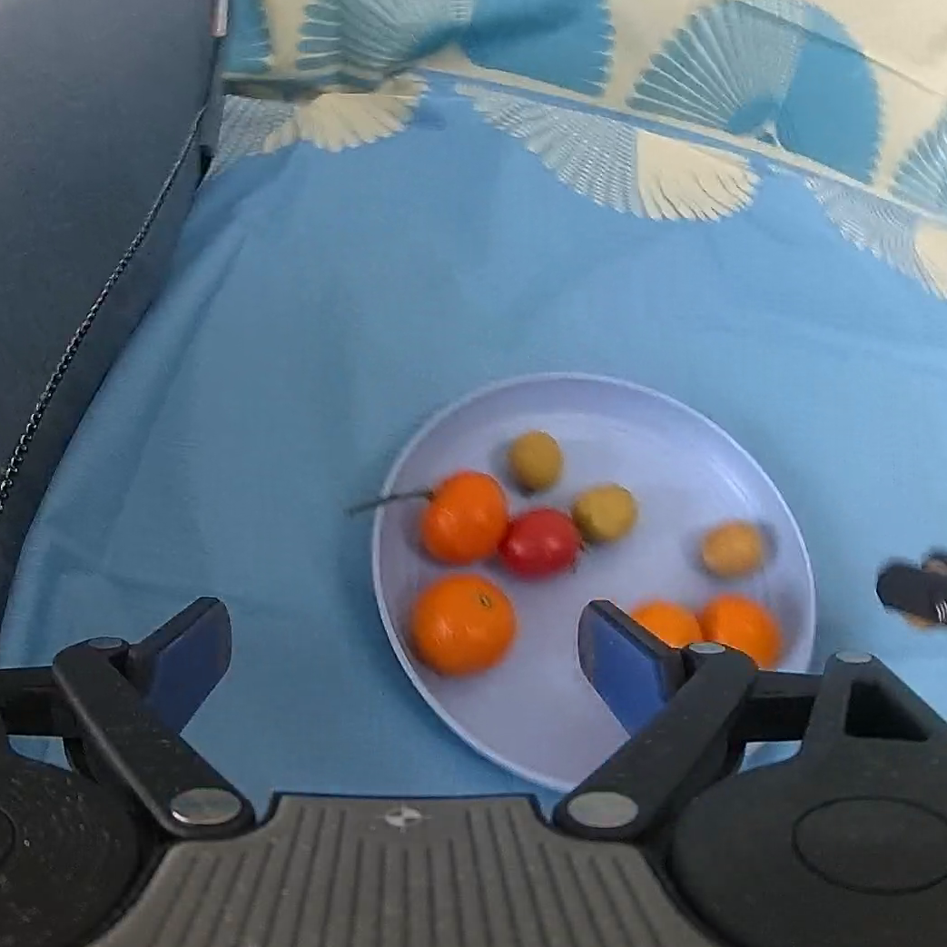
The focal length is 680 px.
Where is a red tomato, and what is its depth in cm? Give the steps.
Position in the image: (539, 540)
Edge pixels: (499, 556), (578, 530)
Span in pixels = sqrt((578 - 499)**2 + (556 - 530)**2) = 83 px
Real span ~ 3.4 cm
Distance = focal length * real span / span in pixels = 680 * 3.4 / 83 = 27.9 cm
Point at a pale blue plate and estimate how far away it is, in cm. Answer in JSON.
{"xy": [670, 476], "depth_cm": 30.6}
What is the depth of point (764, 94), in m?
0.484
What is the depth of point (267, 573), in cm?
26.2
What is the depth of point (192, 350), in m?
0.323
